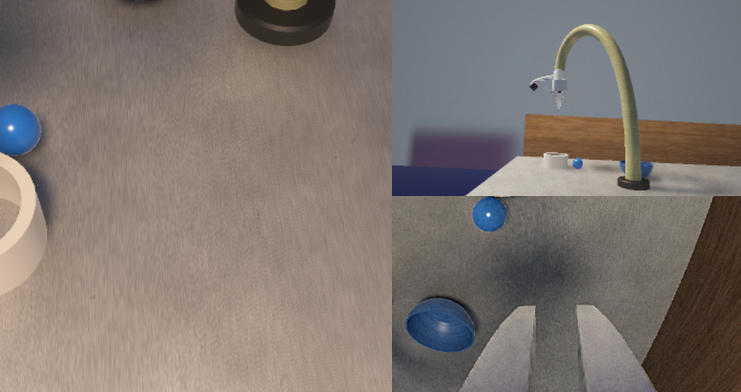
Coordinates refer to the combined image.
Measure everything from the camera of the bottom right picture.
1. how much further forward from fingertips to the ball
18.6 cm
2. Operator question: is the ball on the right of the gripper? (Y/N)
N
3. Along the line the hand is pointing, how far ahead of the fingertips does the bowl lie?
21.4 cm
